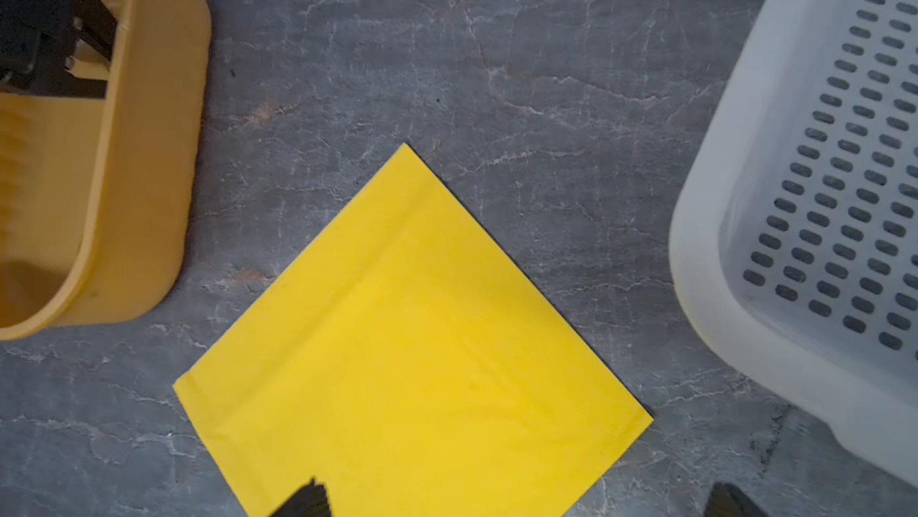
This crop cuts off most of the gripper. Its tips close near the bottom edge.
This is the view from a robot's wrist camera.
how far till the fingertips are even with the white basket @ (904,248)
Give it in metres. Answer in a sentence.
To be level with the white basket, the gripper must still advance 0.125m.
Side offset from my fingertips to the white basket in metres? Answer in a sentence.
The TCP must translate sideways to align with the white basket, by 0.186m to the right.
